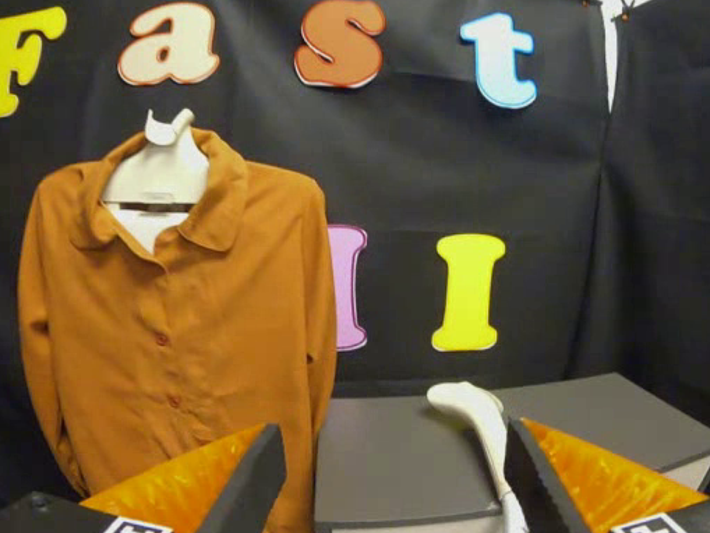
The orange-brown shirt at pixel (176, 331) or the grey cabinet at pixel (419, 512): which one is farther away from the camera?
the orange-brown shirt
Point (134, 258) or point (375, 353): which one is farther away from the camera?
point (375, 353)
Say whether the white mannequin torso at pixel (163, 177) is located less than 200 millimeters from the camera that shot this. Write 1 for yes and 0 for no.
0
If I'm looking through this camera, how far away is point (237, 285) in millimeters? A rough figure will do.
547 millimeters
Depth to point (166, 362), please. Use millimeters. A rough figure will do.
540 millimeters
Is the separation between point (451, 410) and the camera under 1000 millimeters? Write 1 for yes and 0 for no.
1
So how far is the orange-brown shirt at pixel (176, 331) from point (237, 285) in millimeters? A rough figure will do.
106 millimeters
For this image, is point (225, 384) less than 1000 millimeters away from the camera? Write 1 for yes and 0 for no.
1
